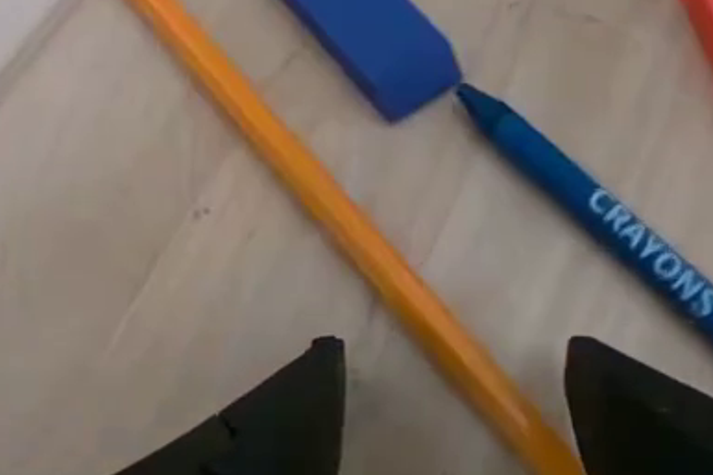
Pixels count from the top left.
> If a detector's box slid from the blue crayon onto the blue eraser by mistake, did it slide right or left?
left
> Suppose the blue eraser and the blue crayon switched positions. On which side of the blue eraser would the blue crayon then be, left or right?
left
> Working up from the photo's lower edge, would the blue crayon be met later than the blue eraser?
no
> If the picture were flipped upside down, would the blue eraser be above the blue crayon?
no
